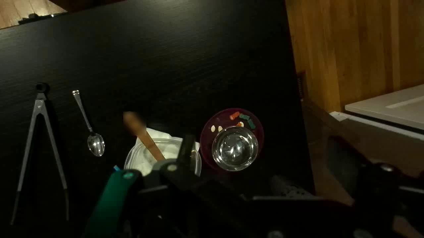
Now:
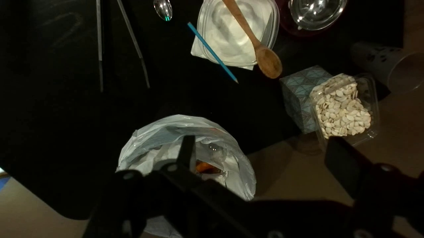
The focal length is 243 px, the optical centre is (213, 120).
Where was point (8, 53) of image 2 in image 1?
out of view
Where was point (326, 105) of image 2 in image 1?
out of view
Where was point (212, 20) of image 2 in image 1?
[143, 155]
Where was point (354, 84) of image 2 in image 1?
hidden
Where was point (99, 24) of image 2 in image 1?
[25, 158]
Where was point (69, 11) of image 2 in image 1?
out of view
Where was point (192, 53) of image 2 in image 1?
hidden
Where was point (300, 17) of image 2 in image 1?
[220, 158]
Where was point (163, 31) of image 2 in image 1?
[93, 164]
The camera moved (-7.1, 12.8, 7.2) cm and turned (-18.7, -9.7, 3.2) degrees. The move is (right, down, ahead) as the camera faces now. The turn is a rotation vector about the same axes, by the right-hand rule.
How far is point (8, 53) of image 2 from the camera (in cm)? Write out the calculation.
In image 1: out of view, so can't triangulate
Estimated depth ≈ 55.2 cm
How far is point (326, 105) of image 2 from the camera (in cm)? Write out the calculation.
In image 1: out of view, so can't triangulate
Estimated depth ≈ 57.2 cm
